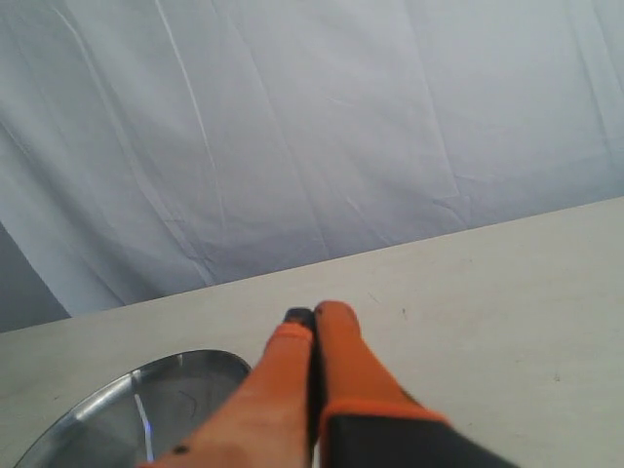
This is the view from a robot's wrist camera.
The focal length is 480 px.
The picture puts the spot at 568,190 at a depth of 78 cm.
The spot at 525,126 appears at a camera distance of 75 cm.
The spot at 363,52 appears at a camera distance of 76 cm.
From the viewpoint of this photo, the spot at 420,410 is 7 cm away.
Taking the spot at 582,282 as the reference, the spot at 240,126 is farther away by 35 cm.
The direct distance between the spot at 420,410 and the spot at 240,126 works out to 82 cm.
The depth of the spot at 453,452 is 6 cm.
